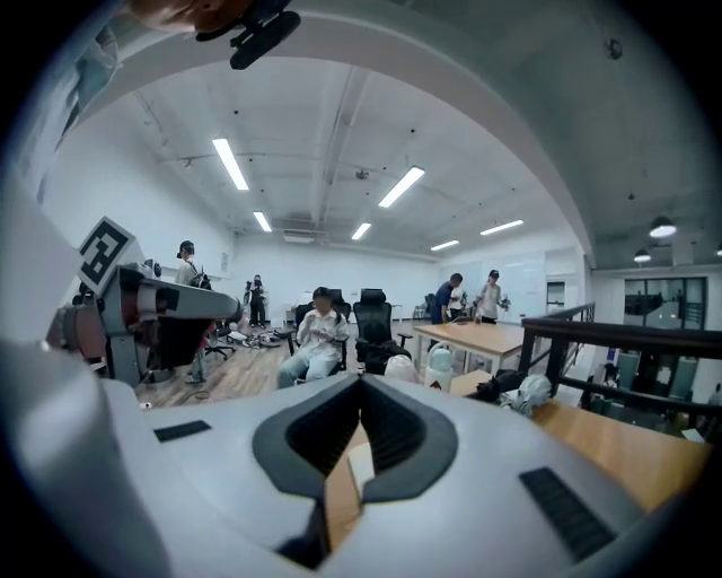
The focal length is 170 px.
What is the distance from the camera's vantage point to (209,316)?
135 millimetres

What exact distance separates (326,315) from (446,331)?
1189 mm

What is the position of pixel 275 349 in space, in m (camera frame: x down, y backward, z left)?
(1.099, -2.889, 1.661)

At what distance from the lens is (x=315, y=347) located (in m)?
1.471

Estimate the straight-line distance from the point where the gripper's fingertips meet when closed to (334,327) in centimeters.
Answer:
153.4

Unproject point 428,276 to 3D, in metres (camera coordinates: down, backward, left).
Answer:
(-0.533, -5.829, -2.281)

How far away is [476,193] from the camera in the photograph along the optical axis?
3401 millimetres

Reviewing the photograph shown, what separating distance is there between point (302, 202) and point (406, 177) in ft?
9.335

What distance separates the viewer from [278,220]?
4.682 m

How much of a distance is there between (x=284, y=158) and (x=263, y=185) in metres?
0.999

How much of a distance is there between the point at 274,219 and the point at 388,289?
4281 mm

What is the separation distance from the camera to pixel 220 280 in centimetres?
390.2

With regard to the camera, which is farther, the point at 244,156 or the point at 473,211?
the point at 473,211

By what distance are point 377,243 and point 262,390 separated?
17.455 ft

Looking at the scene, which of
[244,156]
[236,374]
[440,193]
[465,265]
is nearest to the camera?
[236,374]

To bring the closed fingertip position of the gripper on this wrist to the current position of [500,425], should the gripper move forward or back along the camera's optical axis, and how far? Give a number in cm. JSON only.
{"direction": "back", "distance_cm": 6.2}

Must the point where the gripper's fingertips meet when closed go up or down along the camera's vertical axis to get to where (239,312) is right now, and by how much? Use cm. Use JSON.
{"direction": "up", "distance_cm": 2.9}

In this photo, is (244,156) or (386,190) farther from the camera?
(386,190)

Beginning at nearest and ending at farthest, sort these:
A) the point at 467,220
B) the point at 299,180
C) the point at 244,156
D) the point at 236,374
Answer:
1. the point at 236,374
2. the point at 244,156
3. the point at 299,180
4. the point at 467,220

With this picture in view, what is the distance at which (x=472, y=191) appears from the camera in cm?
336.3

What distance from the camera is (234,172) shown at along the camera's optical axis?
1787mm

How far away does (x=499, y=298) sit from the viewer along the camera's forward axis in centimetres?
240.5

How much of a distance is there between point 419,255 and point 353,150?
13.887 ft

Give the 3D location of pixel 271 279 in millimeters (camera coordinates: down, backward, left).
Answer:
(-355, -4830, 2856)

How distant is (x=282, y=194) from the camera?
345.9 cm

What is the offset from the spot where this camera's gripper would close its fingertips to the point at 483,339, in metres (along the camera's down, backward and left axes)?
(0.346, -1.101, -0.991)

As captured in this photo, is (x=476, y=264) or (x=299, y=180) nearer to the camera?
(x=299, y=180)
